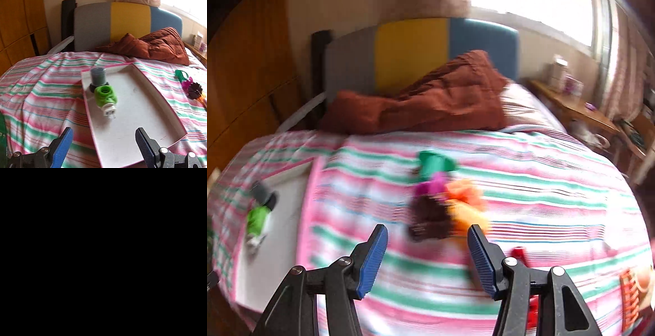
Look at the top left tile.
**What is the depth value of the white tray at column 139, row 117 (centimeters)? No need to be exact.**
22

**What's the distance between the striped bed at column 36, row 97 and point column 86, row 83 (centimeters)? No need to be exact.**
18

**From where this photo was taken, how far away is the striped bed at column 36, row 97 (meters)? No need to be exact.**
0.30

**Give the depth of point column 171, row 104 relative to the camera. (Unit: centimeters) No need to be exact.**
26

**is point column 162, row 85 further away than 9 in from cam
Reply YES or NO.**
YES

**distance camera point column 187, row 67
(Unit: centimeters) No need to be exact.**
47

